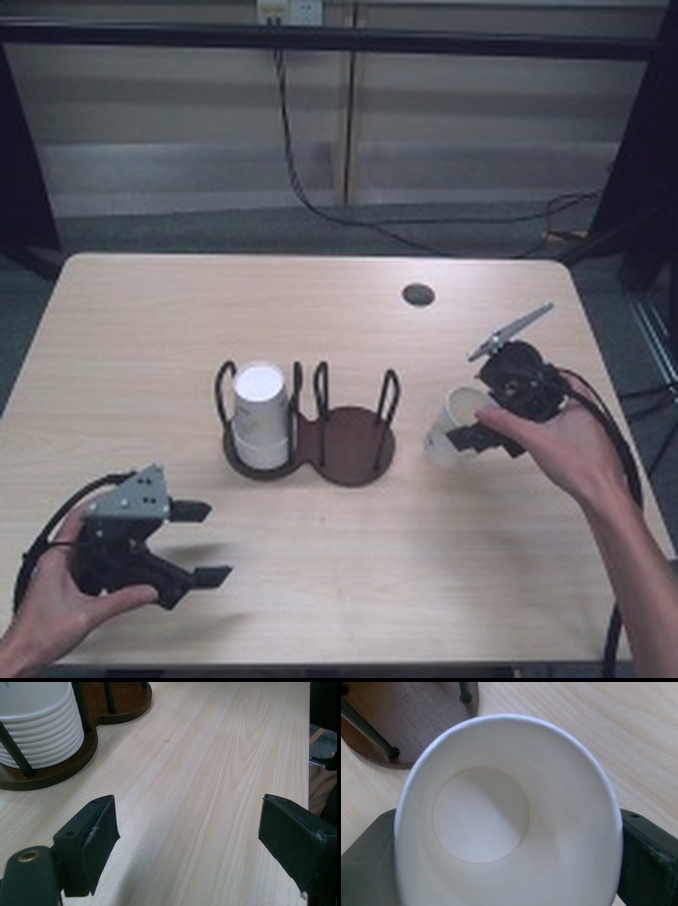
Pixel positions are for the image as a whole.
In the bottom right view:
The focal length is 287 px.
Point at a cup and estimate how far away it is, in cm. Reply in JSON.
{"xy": [507, 840], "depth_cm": 15.0}
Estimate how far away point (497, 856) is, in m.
0.15
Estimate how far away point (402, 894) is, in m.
0.07
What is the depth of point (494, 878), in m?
0.13
